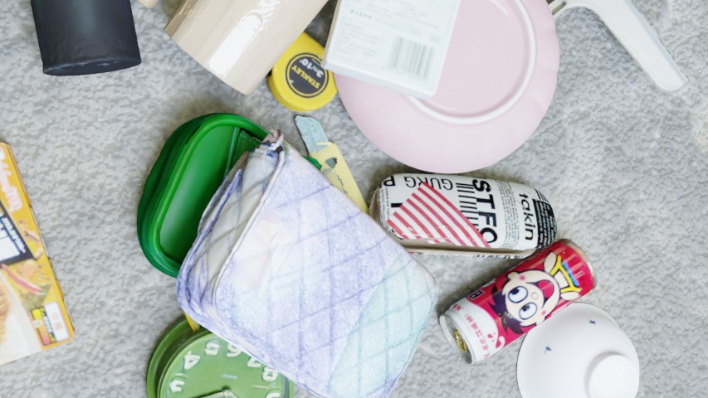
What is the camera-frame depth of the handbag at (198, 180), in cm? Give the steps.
Edges: (244, 117), (151, 264)
True size across the view ~ 13.3 cm
Size in pixels = sqrt((244 - 151)**2 + (264 - 117)**2) = 174 px
Focal length ~ 760 px
Distance = focal length * true size / size in pixels = 760 * 13.3 / 174 = 58.1 cm
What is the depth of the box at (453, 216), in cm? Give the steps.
Edges: (371, 210), (555, 220)
True size across the view ~ 15.8 cm
Size in pixels = sqrt((555 - 371)**2 + (220 - 210)**2) = 184 px
Distance = focal length * true size / size in pixels = 760 * 15.8 / 184 = 65.3 cm
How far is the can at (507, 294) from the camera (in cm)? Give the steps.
Edges: (449, 343), (586, 259)
True size across the view ~ 14.0 cm
Size in pixels = sqrt((586 - 449)**2 + (343 - 259)**2) = 161 px
Distance = focal length * true size / size in pixels = 760 * 14.0 / 161 = 66.1 cm
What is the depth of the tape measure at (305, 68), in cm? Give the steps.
Edges: (324, 47), (276, 100)
True size across the view ~ 5.6 cm
Size in pixels = sqrt((324 - 276)**2 + (100 - 47)**2) = 72 px
Distance = focal length * true size / size in pixels = 760 * 5.6 / 72 = 59.1 cm
